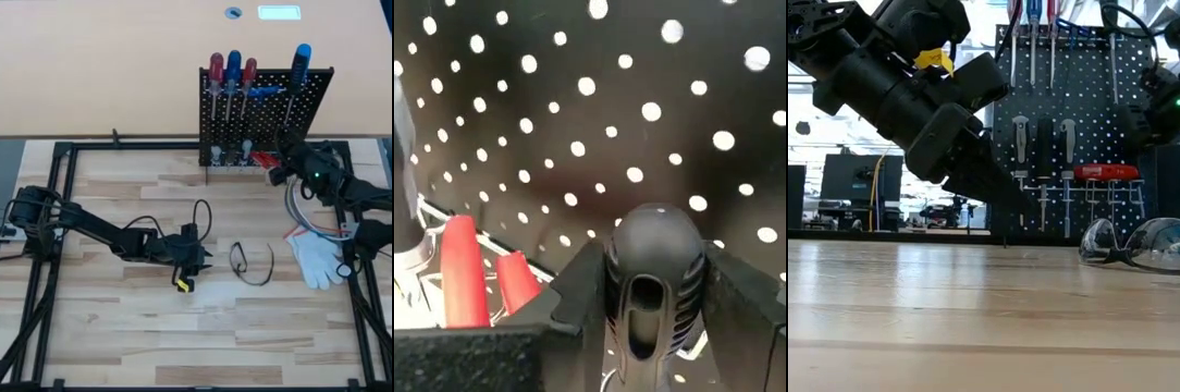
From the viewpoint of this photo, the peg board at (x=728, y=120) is 10 cm away.
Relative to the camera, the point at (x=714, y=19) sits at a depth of 9 cm.
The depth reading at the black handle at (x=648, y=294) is 9 cm.
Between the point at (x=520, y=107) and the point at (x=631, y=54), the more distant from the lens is the point at (x=520, y=107).
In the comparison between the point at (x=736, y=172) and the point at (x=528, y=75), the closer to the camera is the point at (x=736, y=172).
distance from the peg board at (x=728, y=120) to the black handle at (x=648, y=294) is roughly 6 cm
